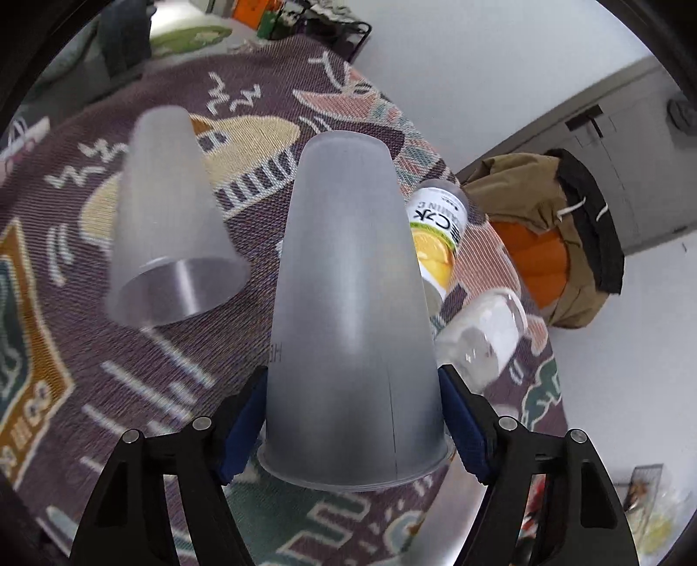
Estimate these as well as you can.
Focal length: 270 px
**Question:** Estimate how far from the lens the orange label is. (Unit: millimetres) Reply in plain English.
**Answer:** 207 mm.

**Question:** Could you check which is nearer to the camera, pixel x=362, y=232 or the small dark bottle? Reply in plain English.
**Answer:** I can't spot any small dark bottle.

**Question:** Find a frosted plastic cup. Give the pixel, then the depth in millimetres.
**Answer:** x=353, y=305, 98 mm

